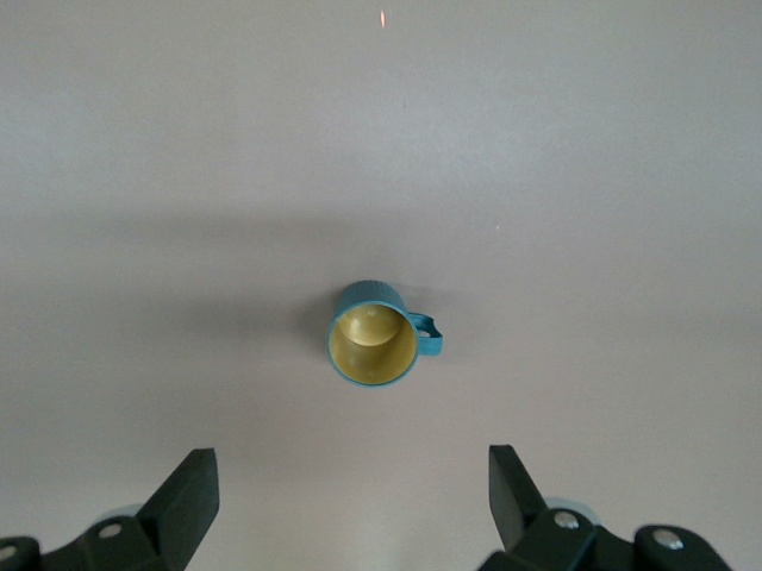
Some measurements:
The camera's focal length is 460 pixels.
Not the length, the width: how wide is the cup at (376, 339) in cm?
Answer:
8.8cm
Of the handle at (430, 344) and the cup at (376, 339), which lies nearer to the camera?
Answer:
The handle
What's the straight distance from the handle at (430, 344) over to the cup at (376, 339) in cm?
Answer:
9.0cm
